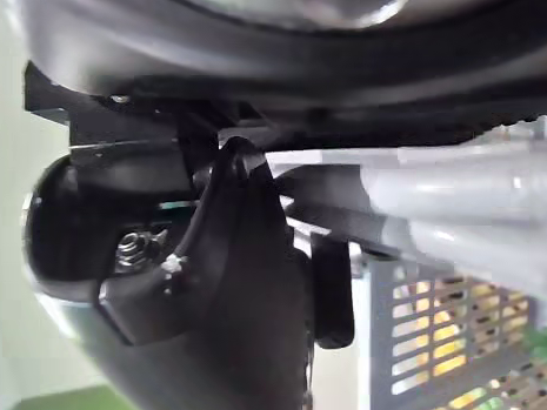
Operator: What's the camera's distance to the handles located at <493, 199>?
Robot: Roughly 5.7 cm
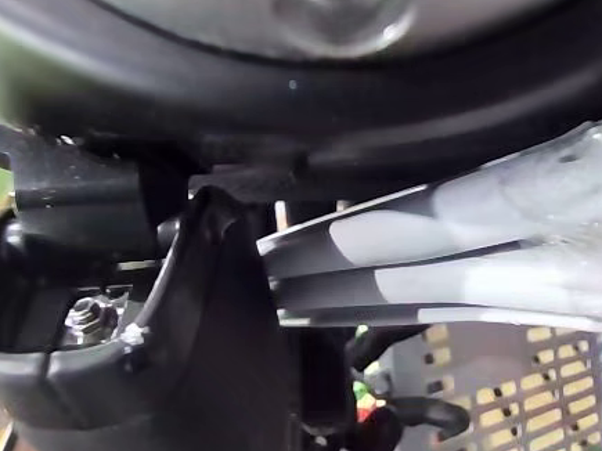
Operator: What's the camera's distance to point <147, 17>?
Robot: Roughly 4.9 cm
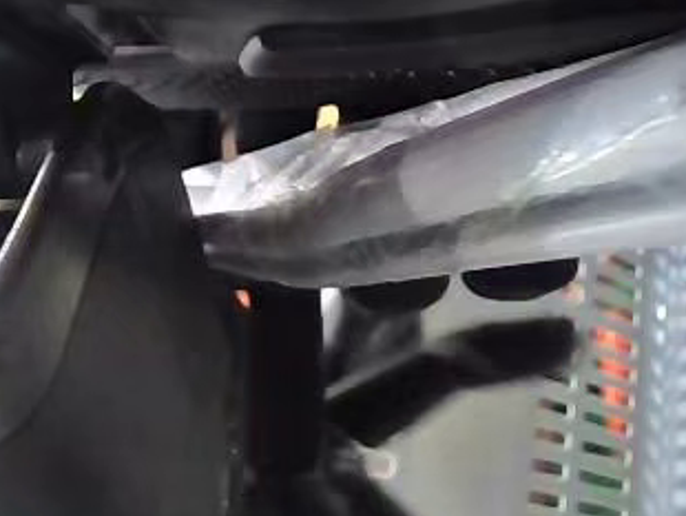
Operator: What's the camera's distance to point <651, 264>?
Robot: Roughly 32.8 cm
